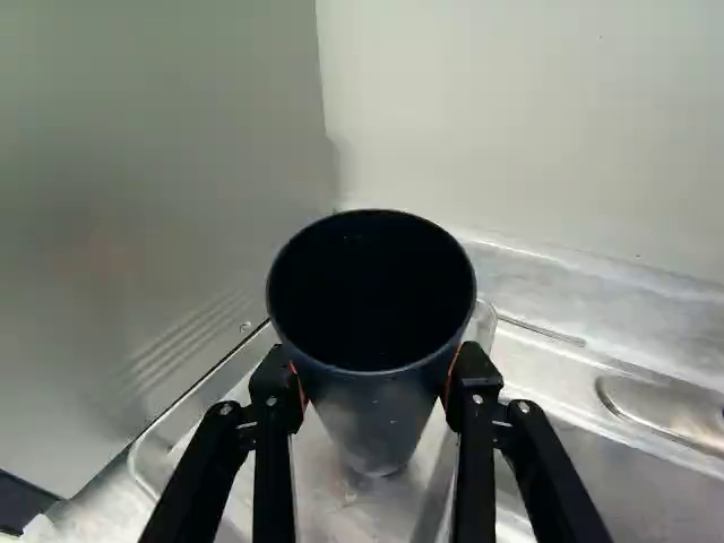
> Give the depth of point (88,480) relative to the camera. Roughly is fine. Don't use digits.
Nineteen centimetres.
> How far is point (539,84) from where the picture was taken? Roughly is fine. Don't use digits.
Twenty-five centimetres.
> Which one is deeper in the image, point (485,93) or point (490,195)?
Point (490,195).
> Depth to point (523,204), please. Roughly is fine. Don't use digits.
Thirty-one centimetres.
> Given 42 centimetres, is point (583,18) nearer the camera than that? True or false?
True.
> Is point (594,485) out past 9.2 centimetres from the camera? True or false?
True.
